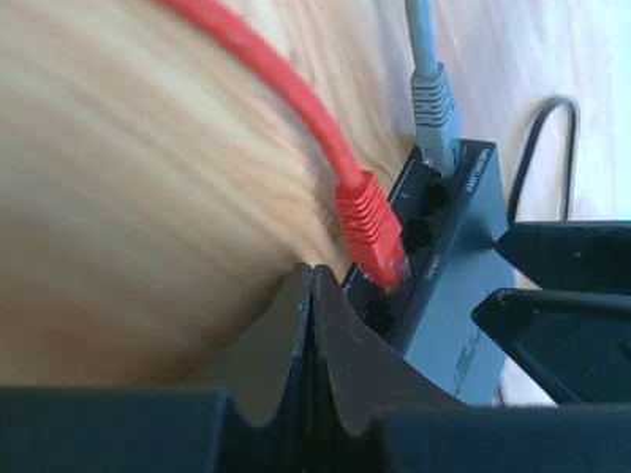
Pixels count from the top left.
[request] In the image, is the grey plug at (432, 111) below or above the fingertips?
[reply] The grey plug at (432, 111) appears above the fingertips in the image.
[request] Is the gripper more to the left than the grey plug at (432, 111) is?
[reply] yes
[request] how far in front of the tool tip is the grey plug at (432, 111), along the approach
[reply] 4.8 cm or so.
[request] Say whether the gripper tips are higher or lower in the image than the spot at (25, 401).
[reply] The gripper tips are higher in the image.
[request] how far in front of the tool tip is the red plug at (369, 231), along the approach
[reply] About 1.0 cm along the axis.
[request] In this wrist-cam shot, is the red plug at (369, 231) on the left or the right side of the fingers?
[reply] Pretty sure it's right.
